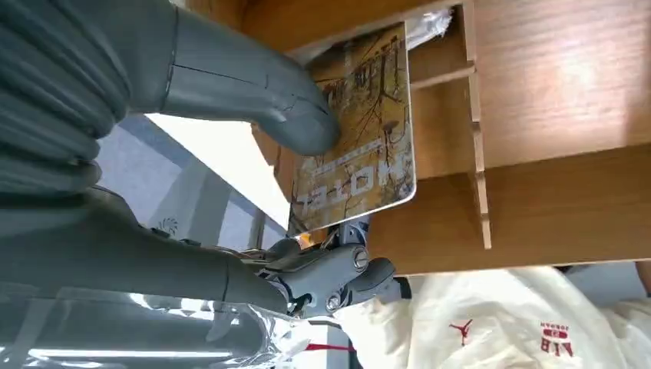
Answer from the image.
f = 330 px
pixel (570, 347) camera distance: 66.9 cm
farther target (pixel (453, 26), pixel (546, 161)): pixel (546, 161)
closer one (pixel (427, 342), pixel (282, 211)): pixel (282, 211)
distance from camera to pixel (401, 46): 11.5 cm
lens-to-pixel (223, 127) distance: 29.3 cm
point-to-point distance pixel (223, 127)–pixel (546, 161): 24.4 cm
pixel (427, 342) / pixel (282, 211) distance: 44.7 cm
